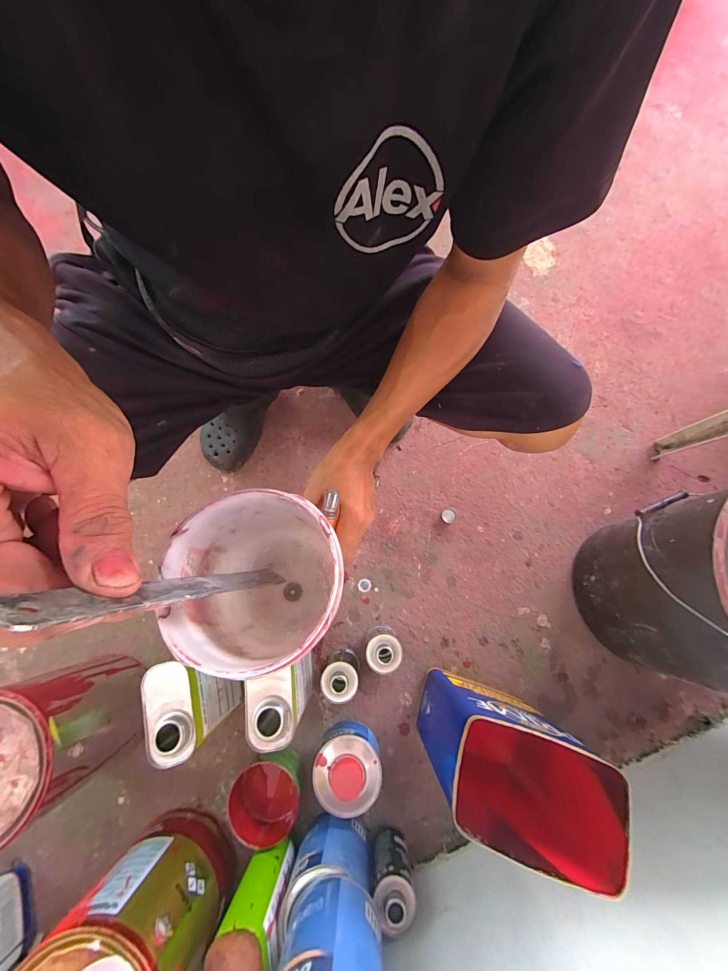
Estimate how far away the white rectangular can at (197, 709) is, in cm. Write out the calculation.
Endpoints: (173, 661), (173, 768)
Physical span ≈ 15.4 cm
Span in pixels = 768 − 661 = 107 px
Focal length ≈ 340 px
Depth = focal length × physical span / span in pixels = 340 × 15.4 / 107 = 48.9 cm
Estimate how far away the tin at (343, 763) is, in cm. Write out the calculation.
Endpoints: (348, 720), (348, 818)
Physical span ≈ 15.0 cm
Span in pixels = 818 − 720 = 98 px
Depth = focal length × physical span / span in pixels = 340 × 15.0 / 98 = 52.0 cm
